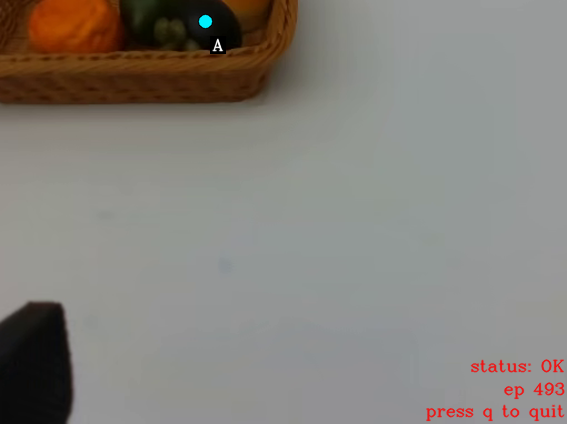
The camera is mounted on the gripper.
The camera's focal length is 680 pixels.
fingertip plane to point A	0.422 m
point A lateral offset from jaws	0.066 m left
